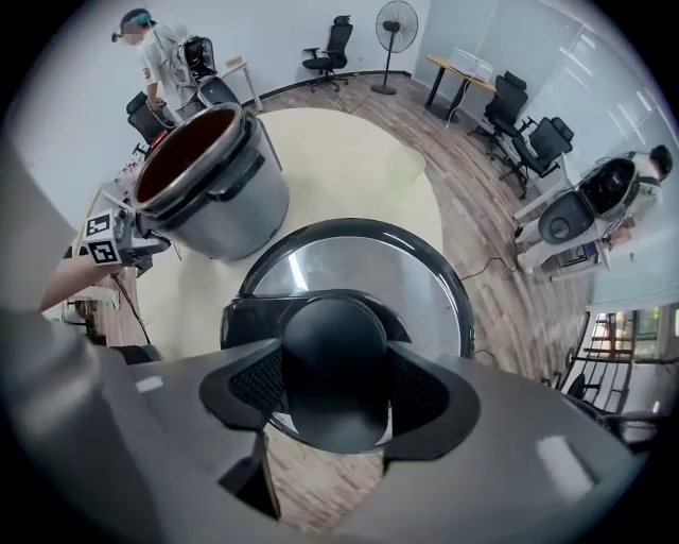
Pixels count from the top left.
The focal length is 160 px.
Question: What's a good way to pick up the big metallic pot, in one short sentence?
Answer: Grip it firmly by its side handles and keep it level.

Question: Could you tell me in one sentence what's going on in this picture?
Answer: A gripper holds the black handle of a round lid above a pale round table with a large metallic pot on it, while two people work elsewhere in the room.

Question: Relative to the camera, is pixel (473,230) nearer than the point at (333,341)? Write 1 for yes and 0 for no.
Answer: 0

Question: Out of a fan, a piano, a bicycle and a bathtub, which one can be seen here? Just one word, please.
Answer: Fan

